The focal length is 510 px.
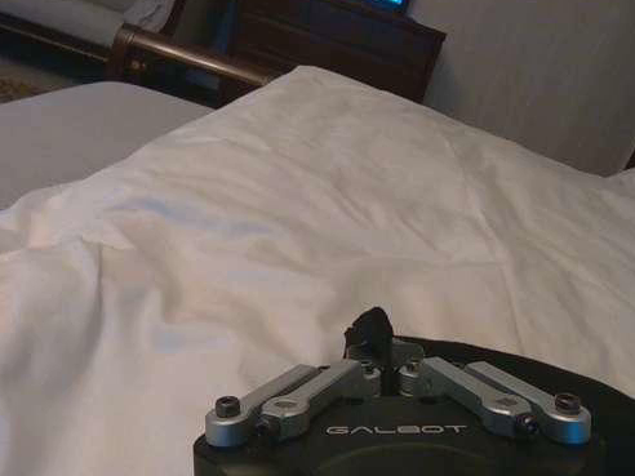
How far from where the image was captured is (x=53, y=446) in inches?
8.65

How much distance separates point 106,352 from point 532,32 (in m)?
3.494

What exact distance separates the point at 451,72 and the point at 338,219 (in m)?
3.105

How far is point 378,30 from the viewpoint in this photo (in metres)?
2.759

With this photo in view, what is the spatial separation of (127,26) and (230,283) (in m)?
1.415

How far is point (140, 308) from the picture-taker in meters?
0.305

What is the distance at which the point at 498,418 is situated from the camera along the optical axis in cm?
12.6

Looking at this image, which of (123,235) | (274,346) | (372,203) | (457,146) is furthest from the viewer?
(457,146)

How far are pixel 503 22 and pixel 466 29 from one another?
236 mm

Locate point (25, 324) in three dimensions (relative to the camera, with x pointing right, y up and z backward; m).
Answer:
(-0.142, -0.042, -0.258)

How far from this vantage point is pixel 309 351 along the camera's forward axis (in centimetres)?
29.2

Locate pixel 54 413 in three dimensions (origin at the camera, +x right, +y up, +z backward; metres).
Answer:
(-0.115, -0.077, -0.232)

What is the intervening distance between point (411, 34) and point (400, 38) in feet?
0.195

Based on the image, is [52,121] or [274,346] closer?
[274,346]

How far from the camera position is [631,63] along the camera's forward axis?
10.305 feet

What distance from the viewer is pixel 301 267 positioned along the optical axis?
1.267 ft

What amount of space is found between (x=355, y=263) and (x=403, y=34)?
2.635m

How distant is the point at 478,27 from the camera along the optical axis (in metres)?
3.154

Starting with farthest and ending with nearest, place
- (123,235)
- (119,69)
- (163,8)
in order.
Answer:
1. (163,8)
2. (119,69)
3. (123,235)

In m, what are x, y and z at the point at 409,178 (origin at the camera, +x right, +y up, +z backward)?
(0.128, 0.082, -0.700)

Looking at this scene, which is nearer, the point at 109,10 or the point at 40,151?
the point at 40,151

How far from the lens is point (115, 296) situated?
1.002 feet

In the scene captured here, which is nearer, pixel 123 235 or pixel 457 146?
pixel 123 235
